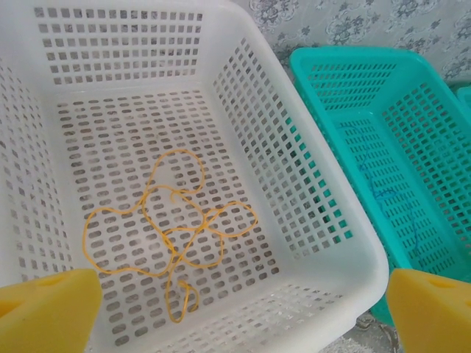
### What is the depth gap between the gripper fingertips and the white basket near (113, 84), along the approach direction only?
Roughly 280 millimetres ahead of the tips.

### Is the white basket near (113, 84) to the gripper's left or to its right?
Pretty sure it's left.

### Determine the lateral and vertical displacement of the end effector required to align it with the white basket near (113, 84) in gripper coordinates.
The gripper should go 152 millimetres left and 25 millimetres up.

